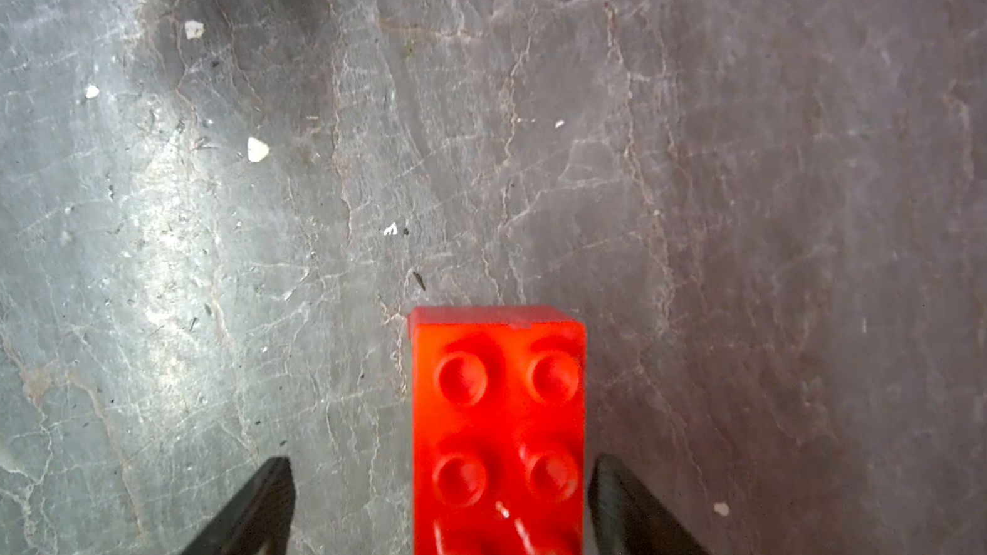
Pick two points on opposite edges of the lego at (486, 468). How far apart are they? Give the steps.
Physical span ≈ 3.0 cm
Edge pixels: (413, 469), (582, 467)
Apparent span = √((582 - 413)² + (469 - 467)²) = 169 px
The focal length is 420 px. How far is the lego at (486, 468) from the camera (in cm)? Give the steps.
Distance = focal length · physical span / apparent span = 420 · 3.0 / 169 = 7.5 cm
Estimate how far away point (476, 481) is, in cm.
7.4
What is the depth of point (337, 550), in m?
0.172
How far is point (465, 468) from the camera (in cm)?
7.5
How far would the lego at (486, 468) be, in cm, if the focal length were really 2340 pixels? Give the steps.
Distance = focal length · physical span / apparent span = 2340 · 3.0 / 169 = 41.5 cm
